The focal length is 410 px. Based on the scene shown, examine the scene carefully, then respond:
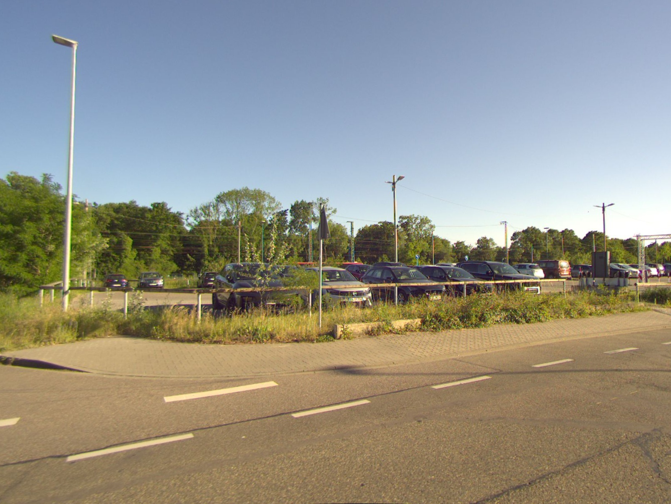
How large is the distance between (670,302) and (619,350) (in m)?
10.3

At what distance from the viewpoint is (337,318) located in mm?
9000

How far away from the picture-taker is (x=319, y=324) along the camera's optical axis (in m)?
9.36

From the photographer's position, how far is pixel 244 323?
375 inches

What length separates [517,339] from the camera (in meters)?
8.11

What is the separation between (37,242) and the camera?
63.2 ft

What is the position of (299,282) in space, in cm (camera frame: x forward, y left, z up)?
(1130, 96, -81)

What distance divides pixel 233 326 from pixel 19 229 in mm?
14345

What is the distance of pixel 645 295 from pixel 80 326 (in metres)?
20.5

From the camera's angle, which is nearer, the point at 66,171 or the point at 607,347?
the point at 607,347

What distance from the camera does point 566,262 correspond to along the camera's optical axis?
117ft

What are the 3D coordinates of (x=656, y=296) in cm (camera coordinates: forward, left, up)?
(1534, -1258, -167)

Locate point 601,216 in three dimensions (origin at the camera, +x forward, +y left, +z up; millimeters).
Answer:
(46935, -31538, 4076)

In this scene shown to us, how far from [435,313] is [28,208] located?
1736cm

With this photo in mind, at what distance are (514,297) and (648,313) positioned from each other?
4540 millimetres

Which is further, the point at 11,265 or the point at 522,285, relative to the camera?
the point at 11,265

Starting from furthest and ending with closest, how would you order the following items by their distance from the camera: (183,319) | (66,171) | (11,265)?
(11,265)
(66,171)
(183,319)

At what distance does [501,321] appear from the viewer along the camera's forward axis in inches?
394

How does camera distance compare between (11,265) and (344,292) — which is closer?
(344,292)

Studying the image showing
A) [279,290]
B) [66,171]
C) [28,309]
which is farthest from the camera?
[66,171]

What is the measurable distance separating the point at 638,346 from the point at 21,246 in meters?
22.9

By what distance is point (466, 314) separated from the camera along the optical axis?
10.4 meters

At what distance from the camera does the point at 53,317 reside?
1016 centimetres
